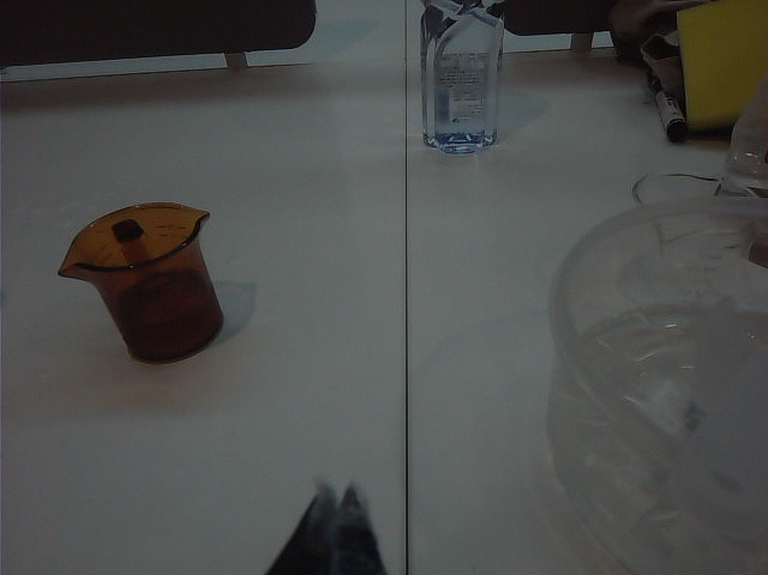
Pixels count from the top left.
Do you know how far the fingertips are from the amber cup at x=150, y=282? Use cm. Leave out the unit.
18.9

